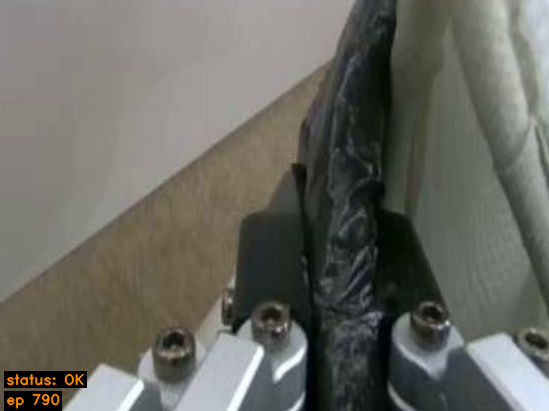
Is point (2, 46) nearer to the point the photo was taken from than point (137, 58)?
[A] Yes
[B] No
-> A
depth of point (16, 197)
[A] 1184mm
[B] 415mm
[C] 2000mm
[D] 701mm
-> B
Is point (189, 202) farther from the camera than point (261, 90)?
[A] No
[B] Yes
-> A
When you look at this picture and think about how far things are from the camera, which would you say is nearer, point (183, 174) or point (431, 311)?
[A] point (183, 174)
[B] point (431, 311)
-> B
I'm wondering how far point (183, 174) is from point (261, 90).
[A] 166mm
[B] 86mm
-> A
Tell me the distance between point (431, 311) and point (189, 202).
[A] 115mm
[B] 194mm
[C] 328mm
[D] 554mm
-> D
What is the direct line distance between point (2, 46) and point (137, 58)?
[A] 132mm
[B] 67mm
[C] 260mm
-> A
